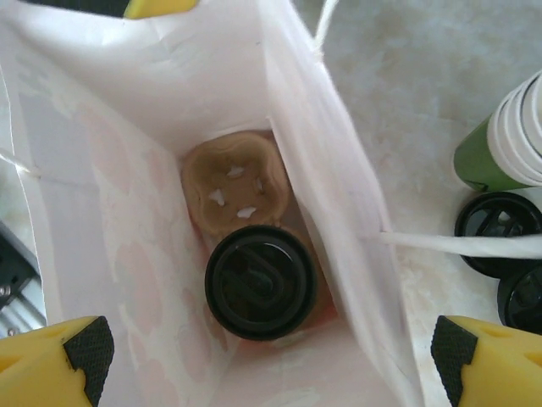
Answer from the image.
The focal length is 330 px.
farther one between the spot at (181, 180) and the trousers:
Not in this picture
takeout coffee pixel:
(260, 281)
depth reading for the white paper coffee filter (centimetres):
Not found
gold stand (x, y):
Can't see any gold stand
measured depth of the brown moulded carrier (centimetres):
36.1
